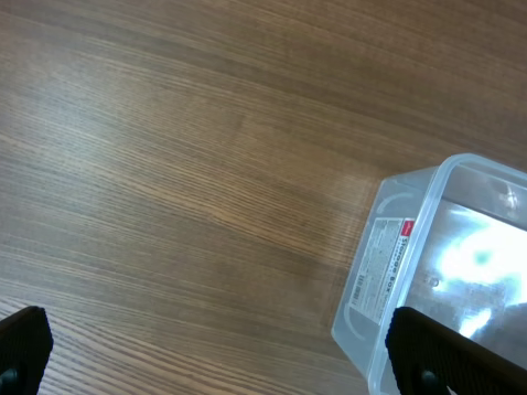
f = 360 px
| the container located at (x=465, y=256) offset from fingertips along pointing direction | 21.9cm. |
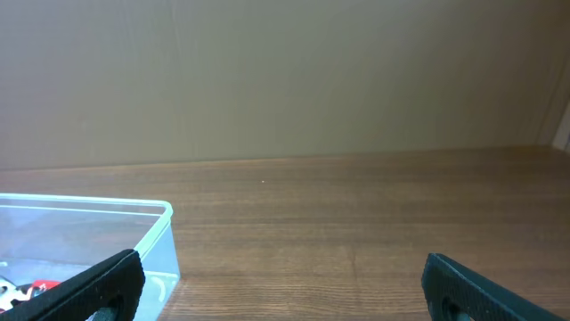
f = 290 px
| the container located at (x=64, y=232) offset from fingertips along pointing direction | 21.8cm. |
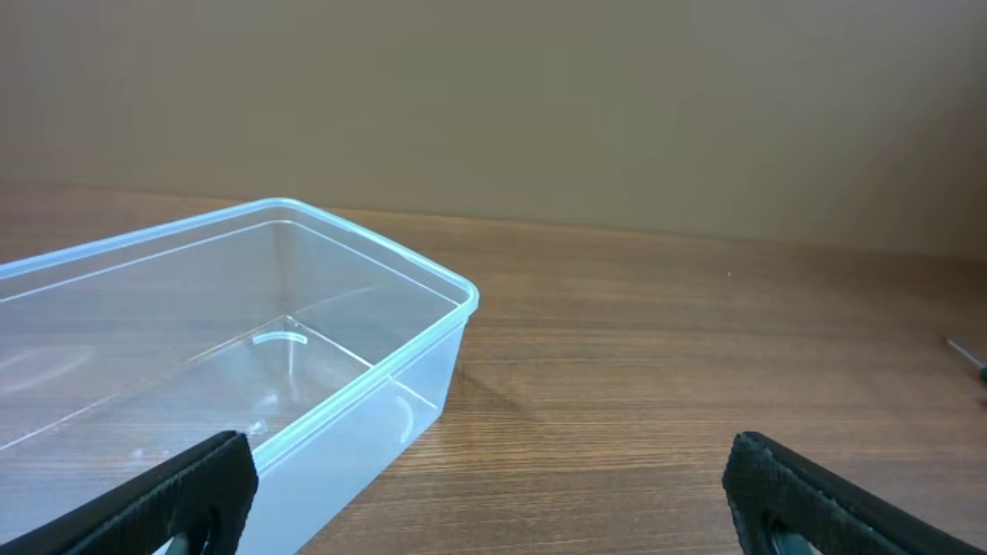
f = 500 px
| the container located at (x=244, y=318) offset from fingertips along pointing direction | 24.2cm. |
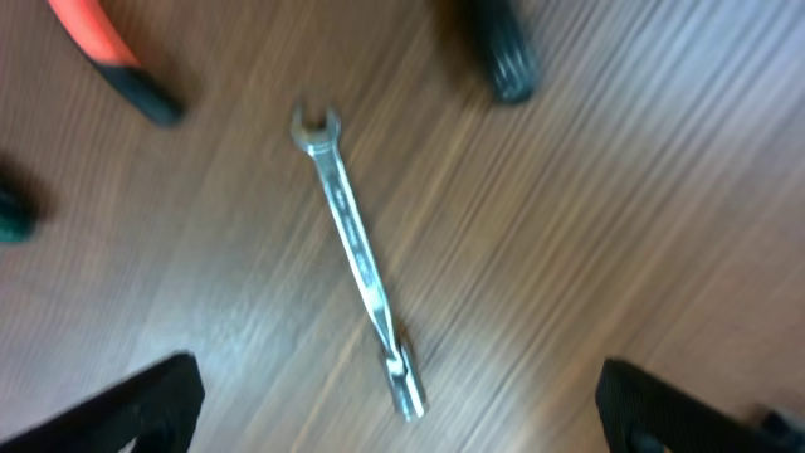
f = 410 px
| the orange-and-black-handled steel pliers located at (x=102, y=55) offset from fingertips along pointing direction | 8.3cm. |
